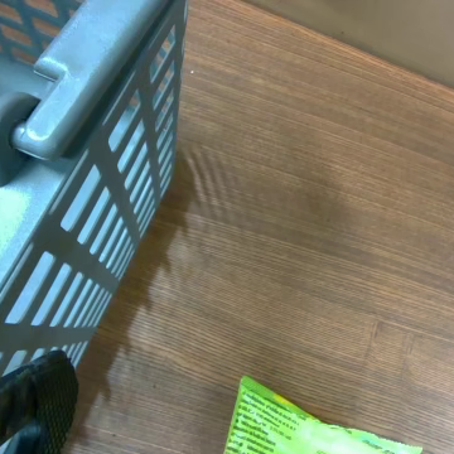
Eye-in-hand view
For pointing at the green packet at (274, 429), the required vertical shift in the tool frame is down.
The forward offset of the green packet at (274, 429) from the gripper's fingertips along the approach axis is 141 mm.
